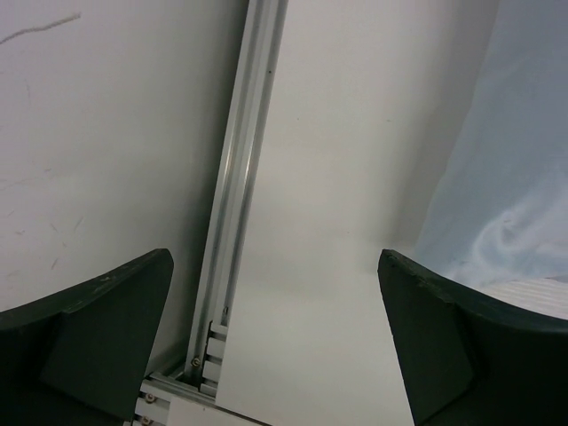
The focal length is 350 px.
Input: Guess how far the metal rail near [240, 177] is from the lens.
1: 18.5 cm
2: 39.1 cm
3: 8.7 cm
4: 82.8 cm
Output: 2
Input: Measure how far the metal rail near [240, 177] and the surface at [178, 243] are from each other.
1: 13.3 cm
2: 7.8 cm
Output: 1
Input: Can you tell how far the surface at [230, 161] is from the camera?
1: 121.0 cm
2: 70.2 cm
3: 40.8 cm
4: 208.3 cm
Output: 3
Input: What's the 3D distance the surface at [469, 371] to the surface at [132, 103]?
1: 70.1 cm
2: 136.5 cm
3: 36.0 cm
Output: 3
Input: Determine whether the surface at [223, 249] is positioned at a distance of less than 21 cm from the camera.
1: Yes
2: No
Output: 2
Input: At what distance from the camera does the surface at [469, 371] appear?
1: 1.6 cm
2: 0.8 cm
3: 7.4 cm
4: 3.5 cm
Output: 3
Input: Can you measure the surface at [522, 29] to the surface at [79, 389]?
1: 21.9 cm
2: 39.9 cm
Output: 2
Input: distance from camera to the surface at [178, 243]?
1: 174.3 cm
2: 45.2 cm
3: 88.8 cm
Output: 2
